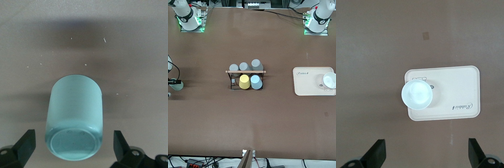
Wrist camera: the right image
In the hand cam, gripper up or down to aim squarely at the cream tray at (x=457, y=90)?
A. up
B. down
-> A.
Would moving the gripper 96 cm in its pointing direction leave it still before the cream tray at (x=457, y=90)?
A. Yes
B. No
-> B.
What is the depth gap between the gripper fingertips and the white bowl at (x=416, y=95), along the approach direction only?
A. 63.0 cm
B. 41.2 cm
C. 27.0 cm
-> B.
If you want to line up with the cream tray at (x=457, y=90), is it a left or a right move?
A. left
B. right
-> B.
How far is the white bowl at (x=416, y=95) displaced sideways from the gripper fingers?
A. left by 7.1 cm
B. right by 7.1 cm
-> A.
